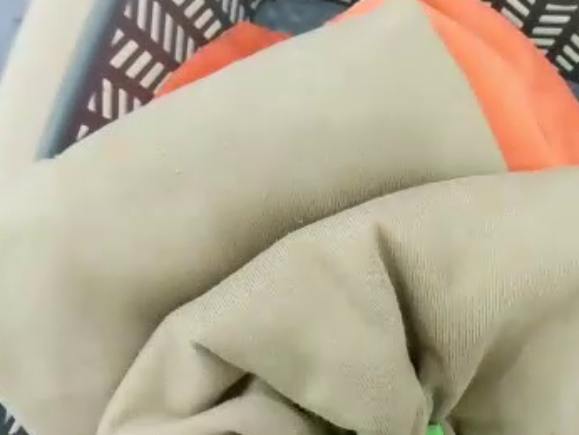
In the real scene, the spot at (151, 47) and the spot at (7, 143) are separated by 15.9 cm, point to point.
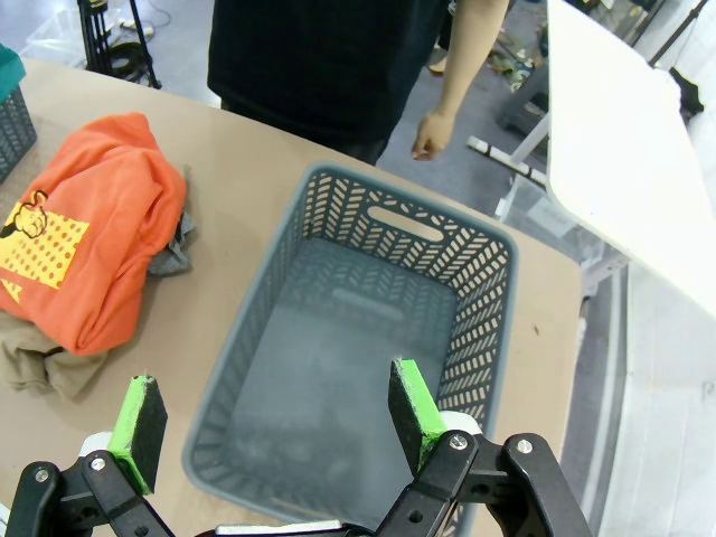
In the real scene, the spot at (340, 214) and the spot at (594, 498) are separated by 155.4 cm, point to point.
